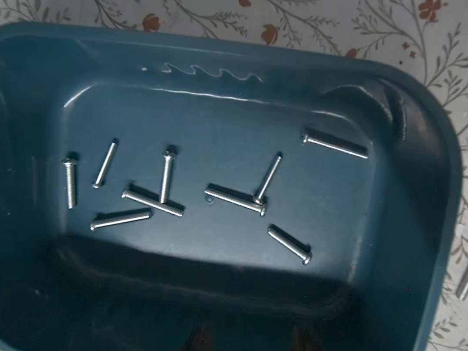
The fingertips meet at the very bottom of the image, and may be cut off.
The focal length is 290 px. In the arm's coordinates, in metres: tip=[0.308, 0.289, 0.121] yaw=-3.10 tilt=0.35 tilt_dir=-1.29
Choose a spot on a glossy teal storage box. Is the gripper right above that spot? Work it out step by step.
Glossy teal storage box: pixel (92, 304)
Spot straight below the gripper: (271, 231)
Error right in the image ~ -0.120 m
Error up in the image ~ -0.046 m
Image right, in the arm's axes = (cos(yaw), sin(yaw)) = (cos(-3.10), sin(-3.10)) = (-0.999, -0.042)
Image up, in the arm's axes = (-sin(yaw), cos(yaw)) = (0.042, -0.999)
Move = error right * image right + error up * image up = -0.120 * (-0.999, -0.042) + (-0.046) * (0.042, -0.999) = (0.118, 0.051) m
New position = tip + move = (0.308, 0.289) + (0.118, 0.051) = (0.426, 0.340) m
Length of the move = sqrt(0.118**2 + 0.051**2) = 0.129 m
Lined up (within 0.02 m)? 0.129 >= 0.02, so no
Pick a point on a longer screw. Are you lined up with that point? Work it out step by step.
Longer screw: pixel (69, 161)
Spot straight below the gripper: (271, 231)
Error right in the image ~ -0.140 m
Error up in the image ~ 0.044 m
Image right, in the arm's axes = (cos(yaw), sin(yaw)) = (cos(-3.10), sin(-3.10)) = (-0.999, -0.042)
Image up, in the arm's axes = (-sin(yaw), cos(yaw)) = (0.042, -0.999)
Move = error right * image right + error up * image up = -0.140 * (-0.999, -0.042) + 0.044 * (0.042, -0.999) = (0.142, -0.038) m
New position = tip + move = (0.308, 0.289) + (0.142, -0.038) = (0.450, 0.251) m
Length of the move = sqrt(0.142**2 + (-0.038)**2) = 0.147 m
Lined up (within 0.02 m)? 0.147 >= 0.02, so no
